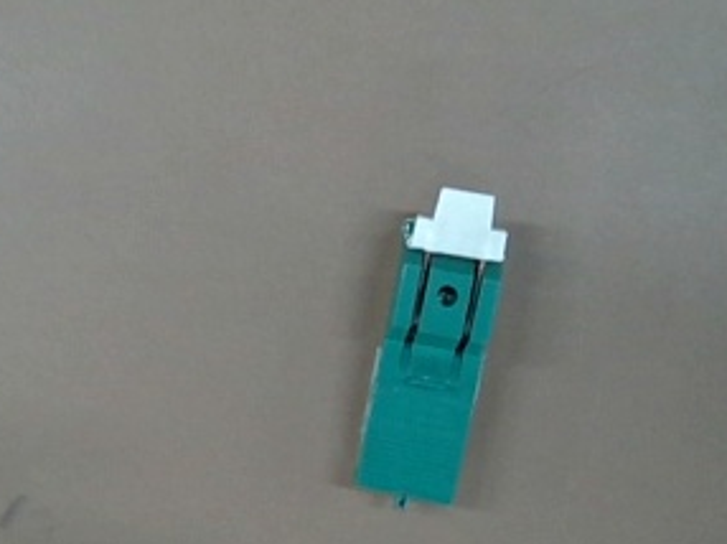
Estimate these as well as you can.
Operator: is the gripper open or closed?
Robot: can't tell, since no gripper is visible in the photo.
Operator: How far does the switch near (435, 352) lie from the point of view of this shot?
Robot: 42.3 cm
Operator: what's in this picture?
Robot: a green plastic device with a white end piece and two dark slots lies at a slight tilt on a plain grayish-brown surface.
Operator: From where this photo was taken, how far away is point (621, 339)?
Robot: 45.8 cm
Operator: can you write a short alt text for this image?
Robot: green and white plastic device lying on a plain brownish-gray surface, seen from above.
